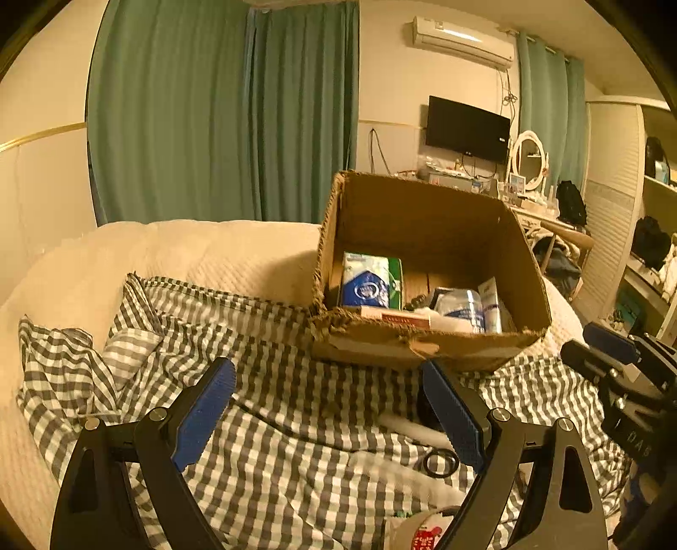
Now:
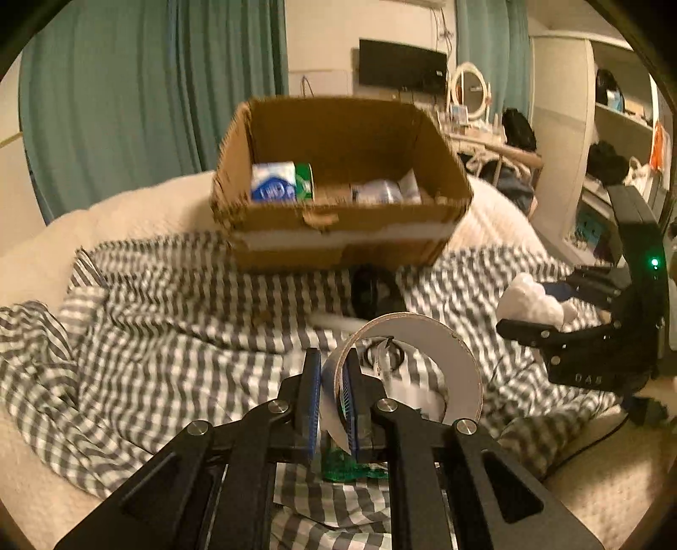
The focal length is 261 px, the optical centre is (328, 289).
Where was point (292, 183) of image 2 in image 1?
[385, 281]
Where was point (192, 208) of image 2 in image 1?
[264, 267]
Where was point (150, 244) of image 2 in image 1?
[215, 298]
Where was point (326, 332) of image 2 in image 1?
[392, 435]
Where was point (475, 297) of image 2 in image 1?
[525, 406]
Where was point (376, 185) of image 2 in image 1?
[460, 294]
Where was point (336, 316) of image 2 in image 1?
[401, 418]
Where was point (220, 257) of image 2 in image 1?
[292, 334]
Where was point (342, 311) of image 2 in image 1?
[407, 411]
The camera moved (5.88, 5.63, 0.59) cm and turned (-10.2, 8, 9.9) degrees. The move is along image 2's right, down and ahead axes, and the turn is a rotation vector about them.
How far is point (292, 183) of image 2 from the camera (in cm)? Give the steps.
In image 1: (385, 281)
Lens distortion: too large to triangulate
Depth by eye ~ 27.8 cm
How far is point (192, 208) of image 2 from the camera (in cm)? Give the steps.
In image 1: (264, 267)
Lens distortion: too large to triangulate
Depth by eye ~ 38.6 cm
